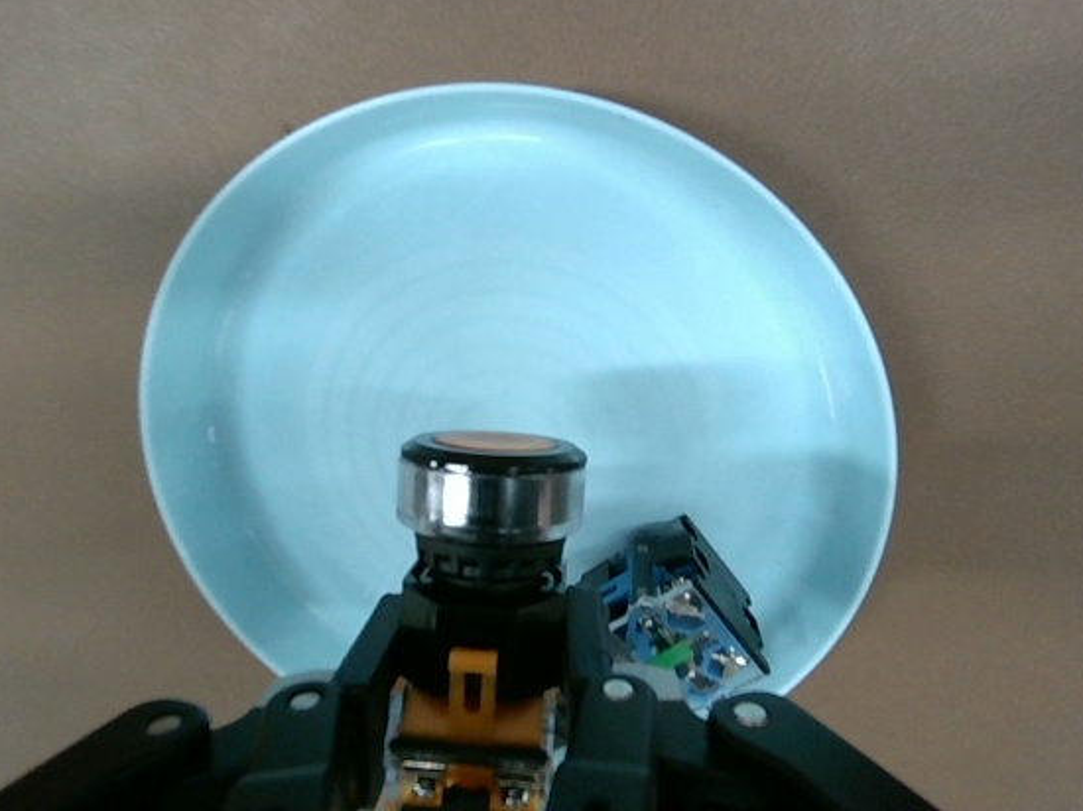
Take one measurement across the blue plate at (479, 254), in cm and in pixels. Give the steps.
Physical size ≈ 17.6 cm
Edges: (143, 368), (889, 398)
Size in pixels = √((889 - 143)² + (398 - 368)²) = 747 px
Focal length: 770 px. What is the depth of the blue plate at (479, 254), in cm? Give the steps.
Distance = focal length · physical size / size in pixels = 770 · 17.6 / 747 = 18.1 cm
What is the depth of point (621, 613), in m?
0.186
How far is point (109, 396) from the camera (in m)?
0.217
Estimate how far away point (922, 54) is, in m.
0.159
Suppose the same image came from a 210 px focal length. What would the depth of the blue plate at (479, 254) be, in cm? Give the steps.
Distance = focal length · physical size / size in pixels = 210 · 17.6 / 747 = 4.9 cm
